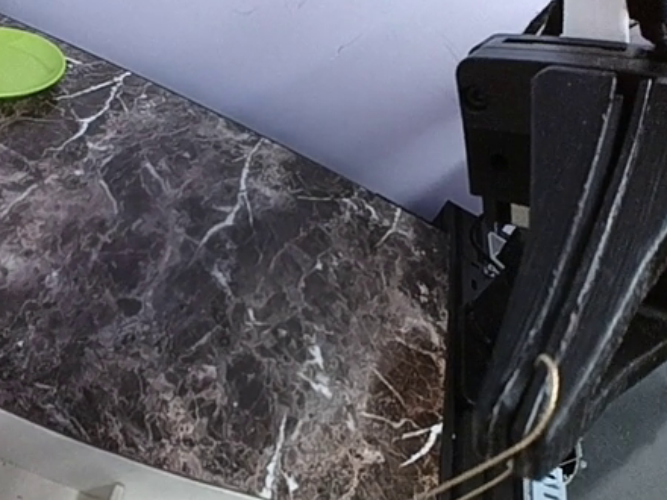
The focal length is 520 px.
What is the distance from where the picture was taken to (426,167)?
62.4 centimetres

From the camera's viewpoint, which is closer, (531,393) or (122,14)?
(531,393)

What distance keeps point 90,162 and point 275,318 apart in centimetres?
20.6

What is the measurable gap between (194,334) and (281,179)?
8.69 inches

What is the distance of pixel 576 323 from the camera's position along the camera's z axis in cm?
7.3

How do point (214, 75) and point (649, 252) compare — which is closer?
point (649, 252)

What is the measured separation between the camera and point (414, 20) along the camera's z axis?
529 mm

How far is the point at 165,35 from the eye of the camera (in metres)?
0.584

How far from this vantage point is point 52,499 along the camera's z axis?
20.9 cm

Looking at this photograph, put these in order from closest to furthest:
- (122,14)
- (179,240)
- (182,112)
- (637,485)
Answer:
(179,240) → (637,485) → (182,112) → (122,14)

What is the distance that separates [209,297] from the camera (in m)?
0.361

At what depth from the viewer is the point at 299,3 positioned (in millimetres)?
539

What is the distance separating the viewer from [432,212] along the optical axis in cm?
65.8

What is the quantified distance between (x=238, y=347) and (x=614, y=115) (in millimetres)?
292

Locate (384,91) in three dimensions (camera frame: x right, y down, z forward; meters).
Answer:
(0.059, -0.182, 0.580)

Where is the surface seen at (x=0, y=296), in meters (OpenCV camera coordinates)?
(-0.207, 0.029, 0.278)
